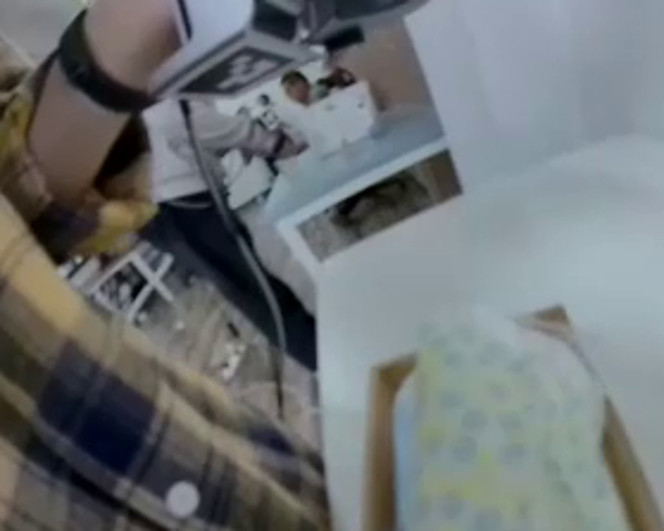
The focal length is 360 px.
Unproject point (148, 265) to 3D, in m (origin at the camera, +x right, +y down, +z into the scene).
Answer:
(-2.406, -0.072, 4.890)

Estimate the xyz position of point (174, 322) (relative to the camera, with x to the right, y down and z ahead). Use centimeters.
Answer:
(-165.8, 53.3, 385.4)

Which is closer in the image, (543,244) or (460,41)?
(543,244)

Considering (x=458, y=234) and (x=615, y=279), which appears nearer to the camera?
(x=615, y=279)

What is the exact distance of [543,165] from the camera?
1.797ft

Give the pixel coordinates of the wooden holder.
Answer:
(384,434)

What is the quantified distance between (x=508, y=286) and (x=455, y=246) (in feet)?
0.411

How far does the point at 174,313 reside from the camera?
4.092m

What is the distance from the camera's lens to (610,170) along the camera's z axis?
43.6cm

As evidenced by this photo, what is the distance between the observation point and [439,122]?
147.5cm

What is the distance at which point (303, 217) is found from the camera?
4.279 feet

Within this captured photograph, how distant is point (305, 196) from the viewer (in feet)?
4.557

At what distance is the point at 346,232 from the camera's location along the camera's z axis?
3440mm

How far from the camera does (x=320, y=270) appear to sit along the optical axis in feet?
1.941

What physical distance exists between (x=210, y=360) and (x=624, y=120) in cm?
272.3

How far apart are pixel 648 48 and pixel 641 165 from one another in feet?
0.671

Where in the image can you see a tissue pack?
(489,460)

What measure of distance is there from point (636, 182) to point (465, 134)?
546 millimetres

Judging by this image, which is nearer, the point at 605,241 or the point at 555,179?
the point at 605,241
